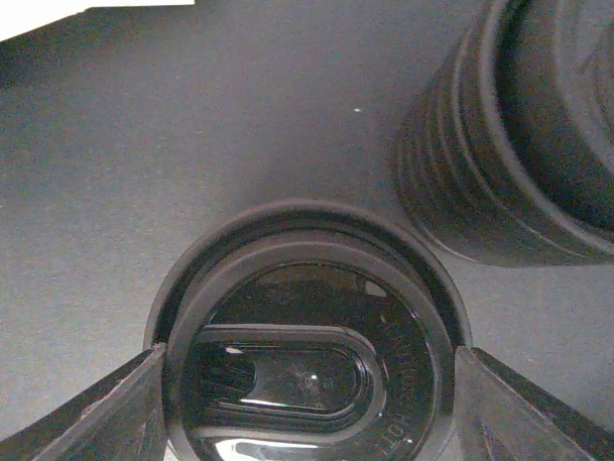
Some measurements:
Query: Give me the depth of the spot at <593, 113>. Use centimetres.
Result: Roughly 8.6 centimetres.
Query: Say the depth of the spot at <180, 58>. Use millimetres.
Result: The spot at <180, 58> sits about 172 millimetres away.
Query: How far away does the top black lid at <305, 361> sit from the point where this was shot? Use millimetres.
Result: Somewhere near 99 millimetres.
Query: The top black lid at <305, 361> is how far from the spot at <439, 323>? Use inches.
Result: About 1.3 inches.
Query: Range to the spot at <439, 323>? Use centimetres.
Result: Approximately 9.3 centimetres.
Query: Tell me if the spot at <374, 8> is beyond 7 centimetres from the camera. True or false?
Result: True.
